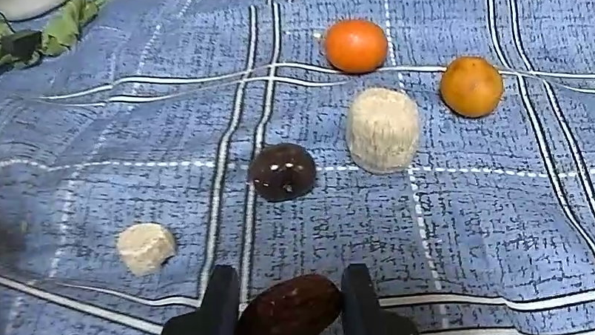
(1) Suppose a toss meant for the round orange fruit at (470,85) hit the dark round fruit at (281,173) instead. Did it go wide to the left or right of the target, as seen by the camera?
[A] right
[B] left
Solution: [B] left
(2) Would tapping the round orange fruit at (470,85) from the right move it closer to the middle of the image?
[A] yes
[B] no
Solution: [A] yes
